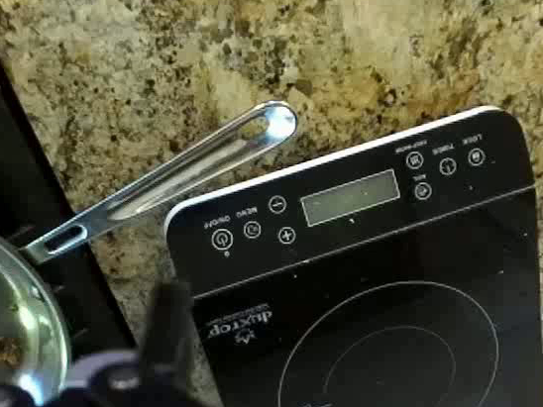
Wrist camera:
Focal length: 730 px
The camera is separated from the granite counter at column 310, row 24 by 55.1 centimetres.
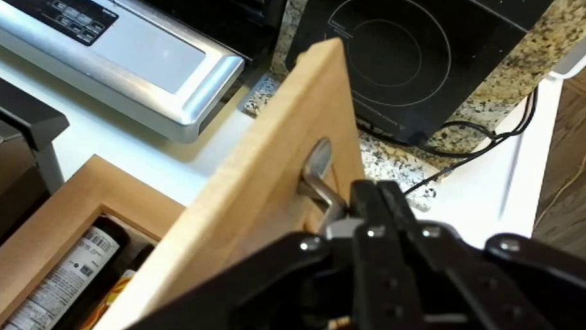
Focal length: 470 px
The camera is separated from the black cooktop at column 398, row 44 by 72.2 centimetres.
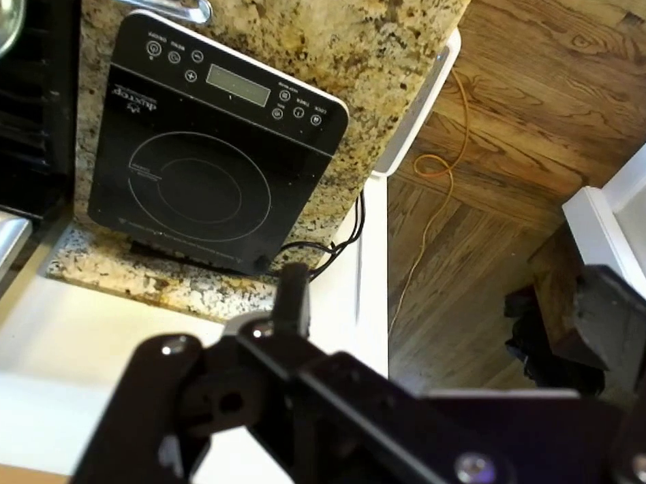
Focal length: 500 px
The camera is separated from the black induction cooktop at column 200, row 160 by 69.5 centimetres.
